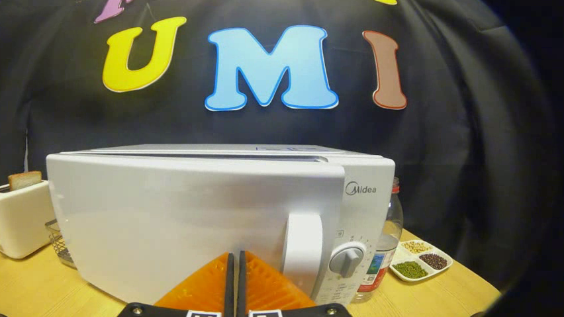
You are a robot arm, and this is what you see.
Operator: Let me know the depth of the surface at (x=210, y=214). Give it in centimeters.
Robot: Around 12.7 centimeters.
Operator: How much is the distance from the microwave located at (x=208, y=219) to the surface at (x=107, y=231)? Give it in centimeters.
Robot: Around 10.9 centimeters.
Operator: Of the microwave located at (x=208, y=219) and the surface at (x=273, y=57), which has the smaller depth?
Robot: The microwave located at (x=208, y=219), by the look of it.
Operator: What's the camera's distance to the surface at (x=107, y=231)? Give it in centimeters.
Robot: Approximately 13.5 centimeters.
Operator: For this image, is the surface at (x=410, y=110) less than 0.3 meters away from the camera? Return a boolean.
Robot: false
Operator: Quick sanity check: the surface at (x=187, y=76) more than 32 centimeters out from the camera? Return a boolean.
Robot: true
